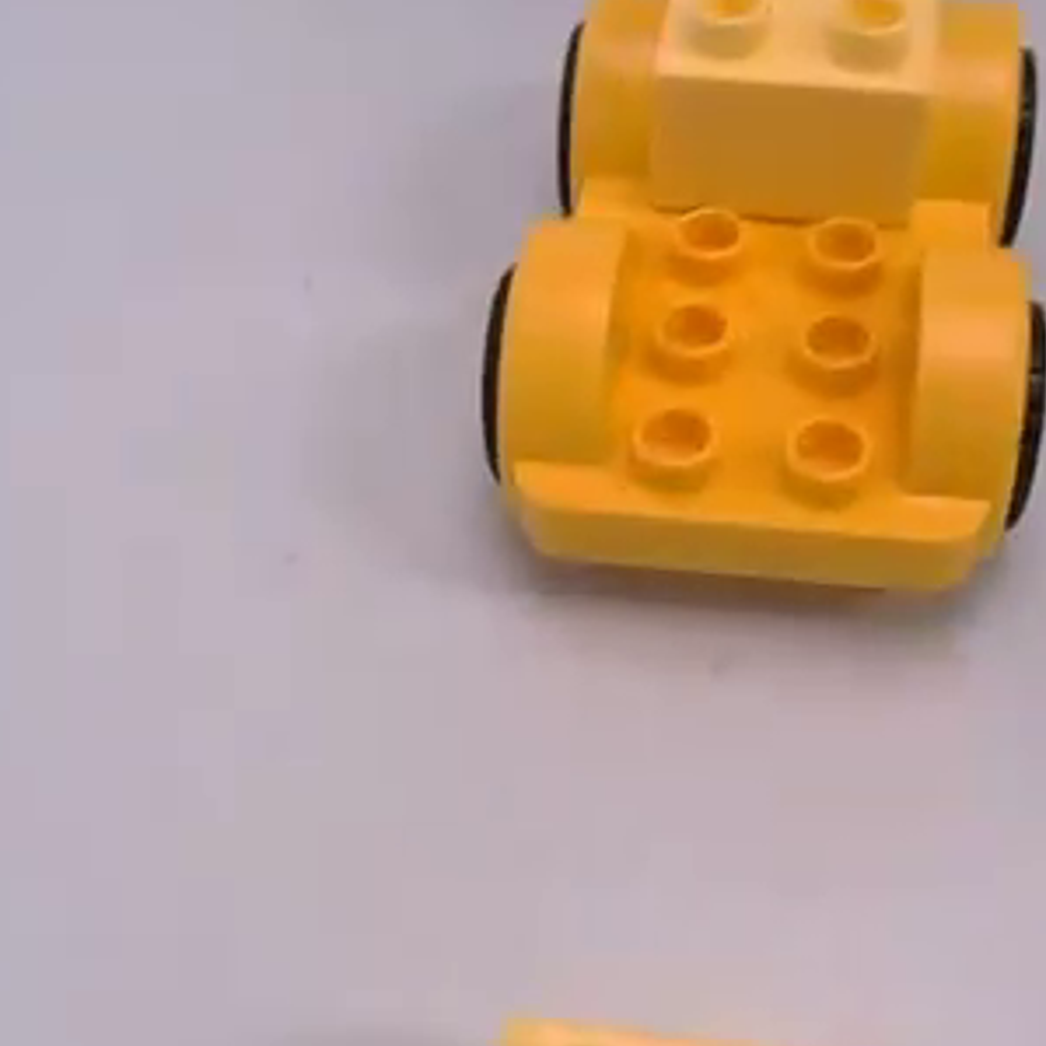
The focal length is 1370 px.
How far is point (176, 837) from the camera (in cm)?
14.8
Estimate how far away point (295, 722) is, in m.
0.156
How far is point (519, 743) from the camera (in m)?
0.154
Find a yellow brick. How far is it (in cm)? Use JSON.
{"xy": [802, 22], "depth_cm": 16.0}
